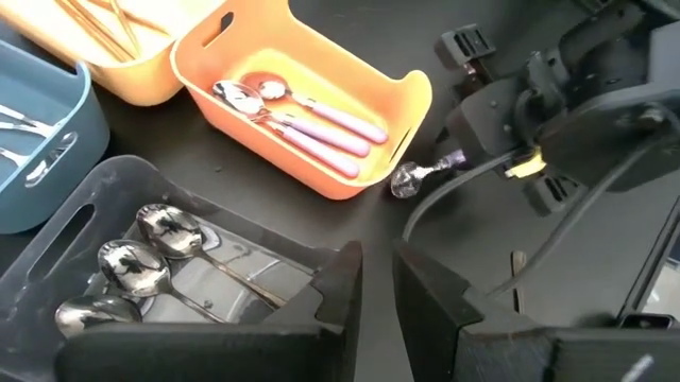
> is the grey bin at (96, 212) left of the jaws
True or false?
true
> How far forward, along the gripper's axis, is the grey bin at (96, 212) from the tips of the jaws?
12.6 cm
